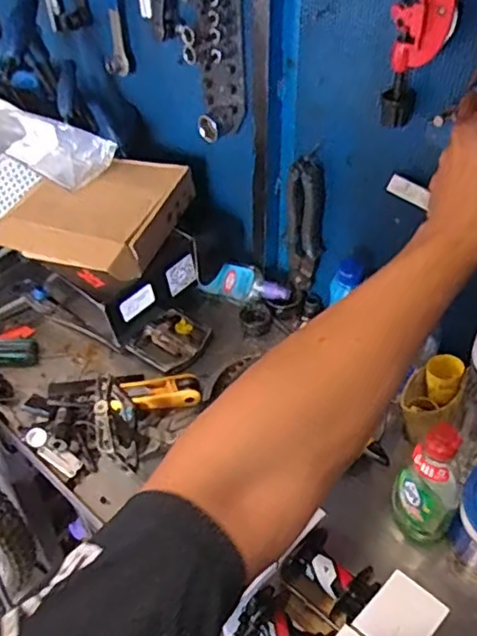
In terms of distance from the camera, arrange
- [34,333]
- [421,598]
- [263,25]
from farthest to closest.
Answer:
[34,333] > [263,25] > [421,598]

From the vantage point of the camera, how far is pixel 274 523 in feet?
0.99

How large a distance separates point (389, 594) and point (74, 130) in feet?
2.28

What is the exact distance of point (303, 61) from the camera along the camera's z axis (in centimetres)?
68.2

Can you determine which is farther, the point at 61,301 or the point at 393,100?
the point at 61,301

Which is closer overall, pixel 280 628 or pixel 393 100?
pixel 280 628

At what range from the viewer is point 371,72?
0.64 metres

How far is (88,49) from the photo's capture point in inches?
37.58

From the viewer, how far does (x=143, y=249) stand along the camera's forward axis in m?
0.80

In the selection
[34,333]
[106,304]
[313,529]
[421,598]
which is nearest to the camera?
[421,598]

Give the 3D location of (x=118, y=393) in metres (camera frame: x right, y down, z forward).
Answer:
(-0.146, 0.093, 0.738)

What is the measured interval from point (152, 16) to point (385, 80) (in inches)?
11.95

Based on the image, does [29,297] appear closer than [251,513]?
No

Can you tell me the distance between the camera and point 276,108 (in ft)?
2.42

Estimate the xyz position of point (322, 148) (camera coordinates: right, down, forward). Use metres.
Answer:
(0.096, -0.193, 0.729)

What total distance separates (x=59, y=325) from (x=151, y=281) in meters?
0.19

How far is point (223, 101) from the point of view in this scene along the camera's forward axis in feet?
2.58

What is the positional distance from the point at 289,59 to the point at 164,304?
1.101 ft

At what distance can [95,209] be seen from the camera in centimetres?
81.6

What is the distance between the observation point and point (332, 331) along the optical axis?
1.166 feet

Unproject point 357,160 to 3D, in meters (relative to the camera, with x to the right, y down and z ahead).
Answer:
(0.134, -0.174, 0.709)

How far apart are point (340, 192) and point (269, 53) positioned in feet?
0.56

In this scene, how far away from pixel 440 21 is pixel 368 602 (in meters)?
0.50
